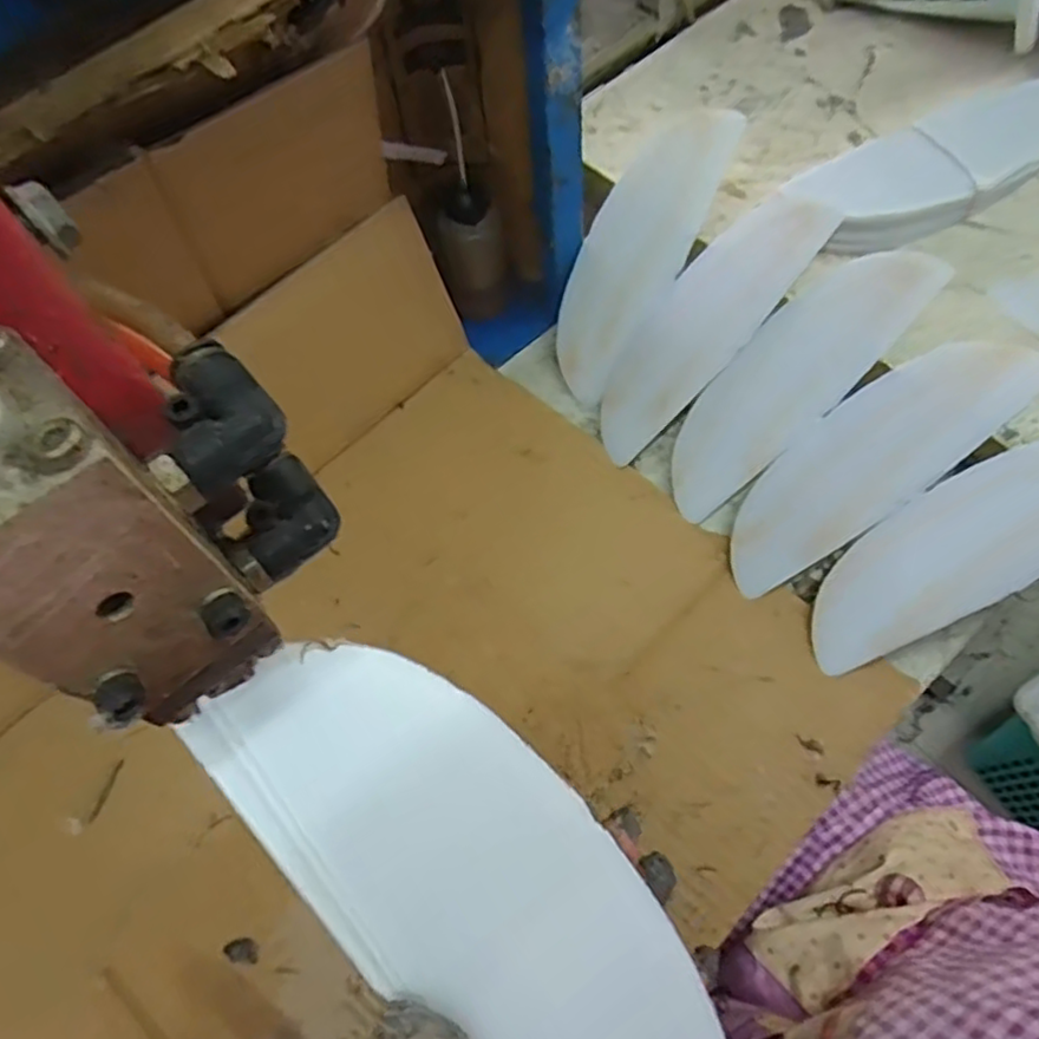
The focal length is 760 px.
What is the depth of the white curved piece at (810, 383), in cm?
49.6
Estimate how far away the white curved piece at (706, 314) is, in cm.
52.9
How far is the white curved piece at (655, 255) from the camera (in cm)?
55.2
